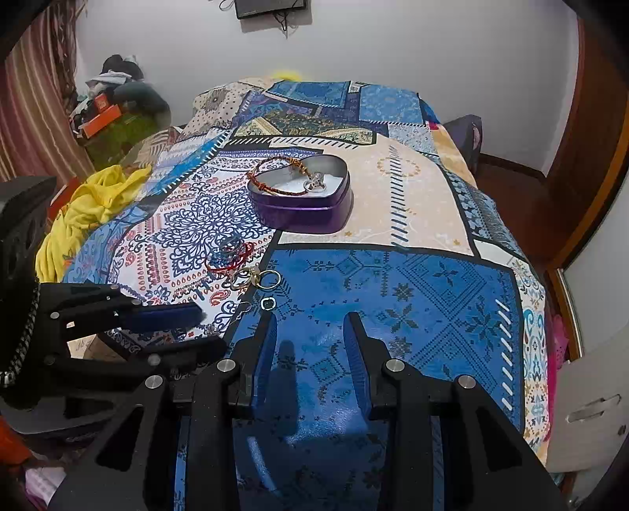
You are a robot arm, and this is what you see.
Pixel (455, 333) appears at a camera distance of 12.2 centimetres.
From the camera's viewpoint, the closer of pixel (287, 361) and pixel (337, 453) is pixel (337, 453).
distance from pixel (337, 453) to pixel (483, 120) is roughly 185.5 centimetres
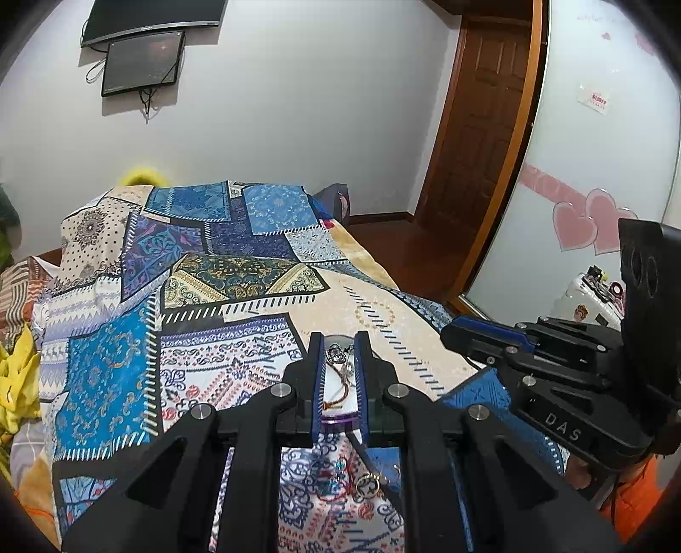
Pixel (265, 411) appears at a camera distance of 6.8 centimetres.
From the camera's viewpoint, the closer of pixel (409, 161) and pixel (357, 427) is pixel (357, 427).
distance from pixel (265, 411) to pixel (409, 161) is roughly 221.3 centimetres
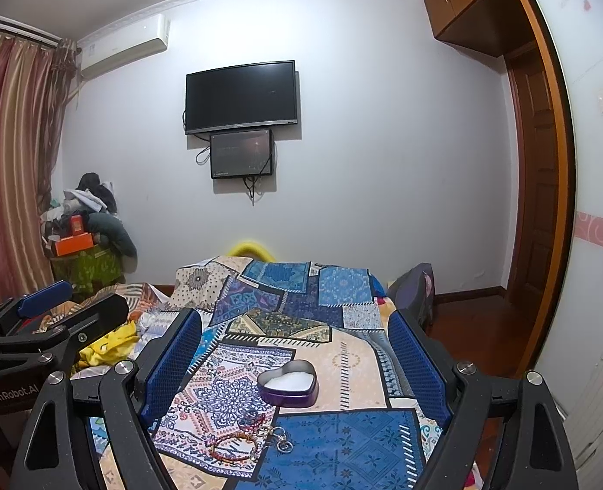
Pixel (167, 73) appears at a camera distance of 146.7 centimetres.
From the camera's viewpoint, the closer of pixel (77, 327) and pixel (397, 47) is pixel (77, 327).
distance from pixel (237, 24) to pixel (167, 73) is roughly 62.0 centimetres
